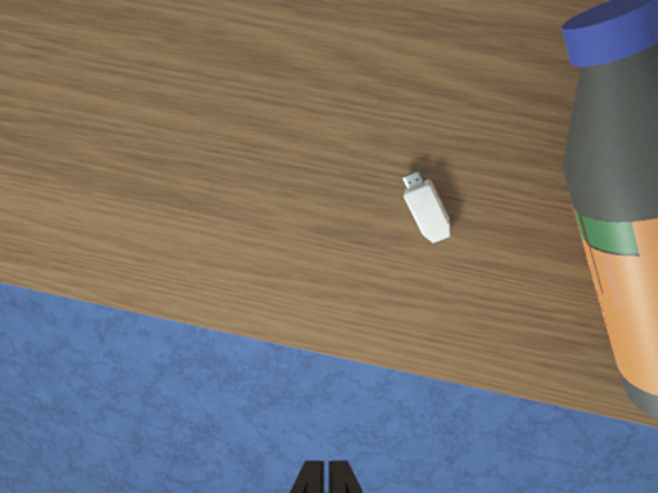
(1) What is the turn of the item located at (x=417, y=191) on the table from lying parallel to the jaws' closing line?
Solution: Approximately 62 degrees.
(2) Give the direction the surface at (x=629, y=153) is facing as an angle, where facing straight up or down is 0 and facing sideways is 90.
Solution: Approximately 29 degrees.
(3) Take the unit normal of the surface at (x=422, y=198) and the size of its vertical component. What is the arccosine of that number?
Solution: Approximately 0 degrees.
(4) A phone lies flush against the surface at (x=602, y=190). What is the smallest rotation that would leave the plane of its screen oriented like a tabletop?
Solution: Approximately 41 degrees.
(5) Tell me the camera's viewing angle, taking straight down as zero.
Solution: Approximately 31 degrees.
